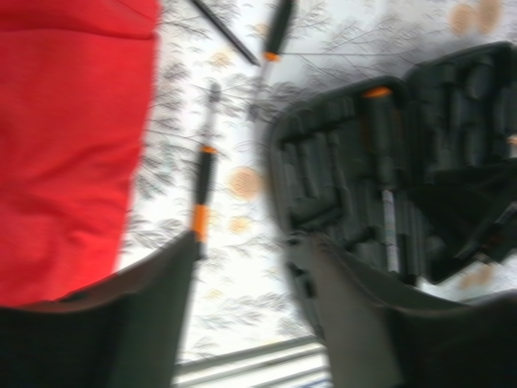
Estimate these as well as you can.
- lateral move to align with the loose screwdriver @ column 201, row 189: left by 0.04 meters
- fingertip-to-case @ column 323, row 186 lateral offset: right by 0.06 meters
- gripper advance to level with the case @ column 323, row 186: 0.11 meters
